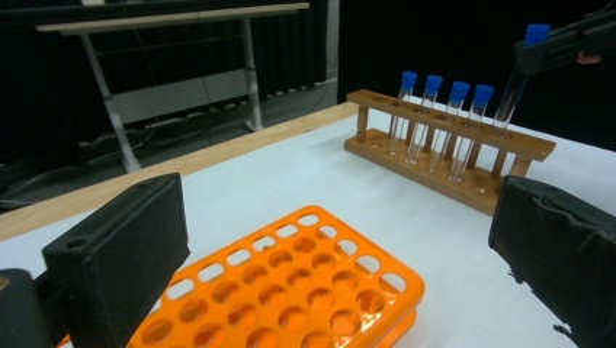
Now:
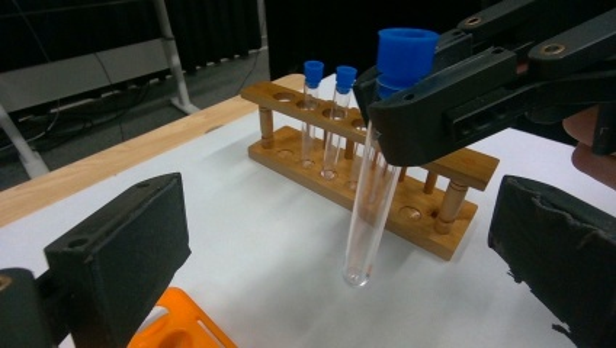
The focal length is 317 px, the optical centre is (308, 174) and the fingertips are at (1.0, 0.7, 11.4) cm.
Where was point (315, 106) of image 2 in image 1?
[406, 106]
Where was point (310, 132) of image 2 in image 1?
[396, 131]
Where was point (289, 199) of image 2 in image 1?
[379, 178]
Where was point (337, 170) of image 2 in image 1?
[418, 159]
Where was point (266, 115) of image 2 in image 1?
[364, 115]
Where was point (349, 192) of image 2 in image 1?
[428, 173]
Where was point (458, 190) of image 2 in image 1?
[521, 165]
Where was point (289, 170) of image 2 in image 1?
[379, 157]
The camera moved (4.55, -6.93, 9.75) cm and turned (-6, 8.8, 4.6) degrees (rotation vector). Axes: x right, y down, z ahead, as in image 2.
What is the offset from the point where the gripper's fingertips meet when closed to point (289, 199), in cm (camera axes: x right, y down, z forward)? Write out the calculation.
Same point in image 1: (379, 178)
Lens distortion: small
With the camera's turn undone = (379, 178) rotated by (6, -8.8, -4.6) degrees = (328, 141)
Parallax in y = 141 - 199 = -58 px
Pixels from centre = 141 - 174 = -33 px
Depth = (focal length · move down - pixels from centre · move ahead) / parallax = (317 · (-6.93) - (-33) · 9.75) / (-58) = (-2196.81 - (-321.75)) / (-58) = -1875.06 / (-58) = 32.3 cm
Right of the camera = (x - centre x) · depth / focal length = (289 - 308) · 32.3 / 317 = -1.9 cm
Down from the camera = (y - centre y) · depth / focal length = (199 - 174) · 32.3 / 317 = 2.5 cm
From the fingertips = (right, down, depth) - fingertips = (-1.9, 2.5, 32.3) - (1.0, 0.7, 11.4) = (-2.9, 1.8, 20.9) cm
Is that point where the fingertips would close? no
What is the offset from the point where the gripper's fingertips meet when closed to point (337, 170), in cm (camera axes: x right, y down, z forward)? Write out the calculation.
Same point in image 1: (418, 159)
Lens distortion: small
With the camera's turn undone = (418, 159) rotated by (6, -8.8, -4.6) degrees = (364, 120)
Parallax in y = 120 - 170 = -50 px
Pixels from centre = 120 - 174 = -54 px
Depth = (focal length · move down - pixels from centre · move ahead) / parallax = (317 · (-6.93) - (-54) · 9.75) / (-50) = (-2196.81 - (-526.5)) / (-50) = -1670.31 / (-50) = 33.4 cm
Right of the camera = (x - centre x) · depth / focal length = (337 - 308) · 33.4 / 317 = 3.1 cm
Down from the camera = (y - centre y) · depth / focal length = (170 - 174) · 33.4 / 317 = -0.4 cm
From the fingertips = (right, down, depth) - fingertips = (3.1, -0.4, 33.4) - (1.0, 0.7, 11.4) = (2.1, -1.1, 22.0) cm
Is that point where the fingertips would close? no
